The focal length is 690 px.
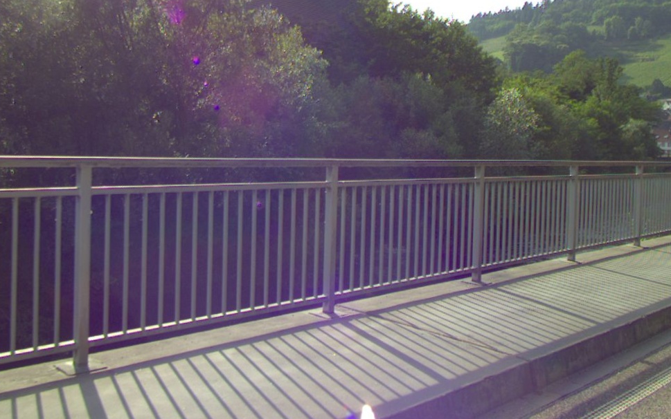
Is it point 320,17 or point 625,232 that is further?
point 320,17

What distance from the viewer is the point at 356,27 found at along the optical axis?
149 ft

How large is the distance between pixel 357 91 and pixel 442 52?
16.5 m

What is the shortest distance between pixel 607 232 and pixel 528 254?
2.16 m

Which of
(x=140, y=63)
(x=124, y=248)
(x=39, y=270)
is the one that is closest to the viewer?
(x=140, y=63)

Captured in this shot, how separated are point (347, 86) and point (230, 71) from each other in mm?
19249

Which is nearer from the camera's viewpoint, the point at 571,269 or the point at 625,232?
the point at 571,269

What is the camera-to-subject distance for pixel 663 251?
9.94 m

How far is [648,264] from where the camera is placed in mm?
8812

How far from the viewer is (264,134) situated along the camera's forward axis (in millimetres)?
27608

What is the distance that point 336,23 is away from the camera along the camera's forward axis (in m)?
54.7

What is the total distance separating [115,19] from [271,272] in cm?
1331

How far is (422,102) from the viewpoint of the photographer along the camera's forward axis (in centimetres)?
3908

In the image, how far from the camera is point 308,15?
51.9 meters

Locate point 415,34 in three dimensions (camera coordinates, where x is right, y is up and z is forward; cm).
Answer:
(607, 1295, 5354)

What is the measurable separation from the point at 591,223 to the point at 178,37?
17496 millimetres

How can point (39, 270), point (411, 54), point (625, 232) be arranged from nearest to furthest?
1. point (625, 232)
2. point (39, 270)
3. point (411, 54)

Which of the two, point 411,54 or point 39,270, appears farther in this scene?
point 411,54

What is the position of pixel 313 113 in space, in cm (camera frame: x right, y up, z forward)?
(-96, 385, 2872)

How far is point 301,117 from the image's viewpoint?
27.6 metres

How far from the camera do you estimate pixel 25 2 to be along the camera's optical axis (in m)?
15.6

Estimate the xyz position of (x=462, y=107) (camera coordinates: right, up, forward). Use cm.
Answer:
(744, 592, 4218)

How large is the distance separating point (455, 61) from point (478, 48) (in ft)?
9.13
